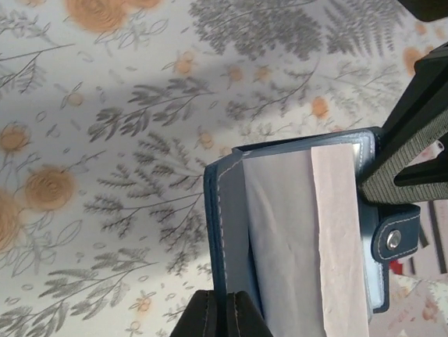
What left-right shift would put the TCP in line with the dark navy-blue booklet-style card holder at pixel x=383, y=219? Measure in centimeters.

right: 7.3

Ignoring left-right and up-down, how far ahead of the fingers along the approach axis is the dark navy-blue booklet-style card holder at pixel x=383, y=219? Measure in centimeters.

6.1

